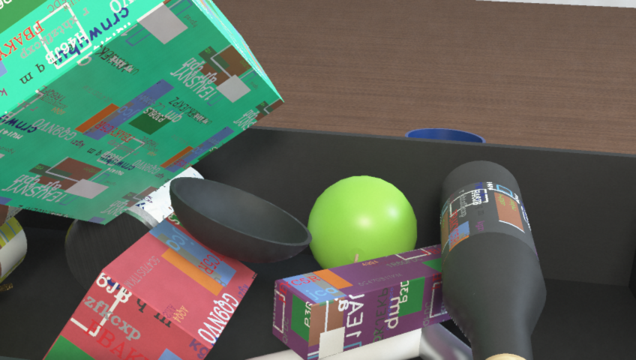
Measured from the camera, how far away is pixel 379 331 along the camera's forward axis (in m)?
0.477

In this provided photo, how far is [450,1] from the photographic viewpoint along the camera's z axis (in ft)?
12.002

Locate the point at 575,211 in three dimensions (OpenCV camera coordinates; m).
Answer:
(0.221, 0.027, 0.622)

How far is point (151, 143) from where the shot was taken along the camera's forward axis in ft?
1.491

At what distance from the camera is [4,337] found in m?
0.520

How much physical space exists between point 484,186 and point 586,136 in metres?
0.720

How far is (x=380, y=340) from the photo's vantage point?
1.606 ft

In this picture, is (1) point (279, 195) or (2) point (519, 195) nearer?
(2) point (519, 195)

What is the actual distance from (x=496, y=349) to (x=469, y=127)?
851mm

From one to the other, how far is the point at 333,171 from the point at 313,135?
37 mm

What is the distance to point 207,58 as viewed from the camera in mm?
398

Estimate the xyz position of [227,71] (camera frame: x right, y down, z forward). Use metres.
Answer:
(-0.053, -0.064, 0.426)

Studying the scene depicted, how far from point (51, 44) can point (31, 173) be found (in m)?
0.094

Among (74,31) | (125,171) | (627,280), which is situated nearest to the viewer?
(74,31)

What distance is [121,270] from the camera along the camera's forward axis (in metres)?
0.389

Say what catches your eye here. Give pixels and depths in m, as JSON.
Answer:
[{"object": "box", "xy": [359, 303], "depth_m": 0.460}]

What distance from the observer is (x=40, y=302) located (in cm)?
56.9

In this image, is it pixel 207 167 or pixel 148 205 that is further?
pixel 207 167
